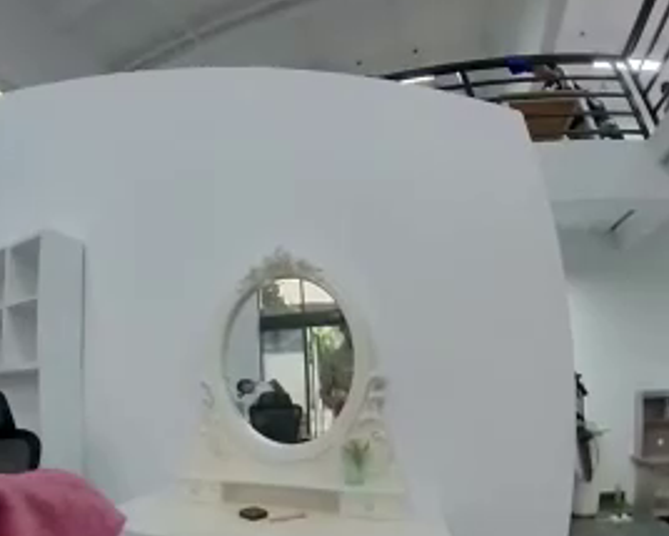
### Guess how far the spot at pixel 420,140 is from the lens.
The spot at pixel 420,140 sits 147.9 centimeters from the camera.

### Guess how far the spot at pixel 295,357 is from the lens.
The spot at pixel 295,357 sits 131.2 centimeters from the camera.

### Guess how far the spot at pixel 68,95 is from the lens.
The spot at pixel 68,95 sits 200.4 centimeters from the camera.

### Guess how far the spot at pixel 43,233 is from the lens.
The spot at pixel 43,233 sits 141.1 centimeters from the camera.

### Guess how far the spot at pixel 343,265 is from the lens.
The spot at pixel 343,265 sits 137.5 centimeters from the camera.

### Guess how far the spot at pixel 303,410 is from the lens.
The spot at pixel 303,410 sits 125.0 centimeters from the camera.

